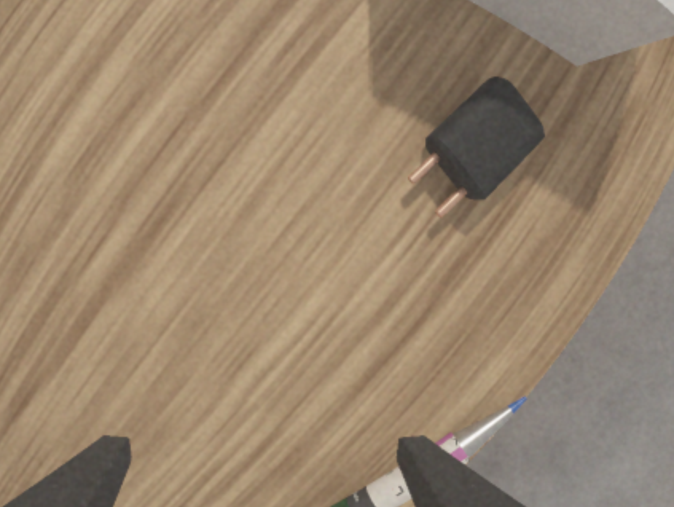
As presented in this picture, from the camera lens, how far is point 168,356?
21.1 cm

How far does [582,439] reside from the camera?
325 millimetres

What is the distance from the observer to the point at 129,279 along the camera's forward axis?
0.666ft

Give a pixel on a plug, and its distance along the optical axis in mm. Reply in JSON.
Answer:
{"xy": [481, 142], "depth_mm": 191}

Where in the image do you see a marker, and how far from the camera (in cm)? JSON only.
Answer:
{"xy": [392, 483], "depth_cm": 22.3}

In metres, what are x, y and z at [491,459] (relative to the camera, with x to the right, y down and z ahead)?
(0.142, 0.185, 0.394)

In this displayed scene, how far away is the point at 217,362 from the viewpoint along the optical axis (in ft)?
0.705

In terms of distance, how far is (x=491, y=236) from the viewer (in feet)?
0.732

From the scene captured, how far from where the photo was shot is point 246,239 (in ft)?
0.680

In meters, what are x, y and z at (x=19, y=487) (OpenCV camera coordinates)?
(-0.175, 0.141, 0.213)

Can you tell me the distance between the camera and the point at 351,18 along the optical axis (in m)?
0.197

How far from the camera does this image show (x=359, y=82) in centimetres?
20.2

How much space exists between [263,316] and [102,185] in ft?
0.306
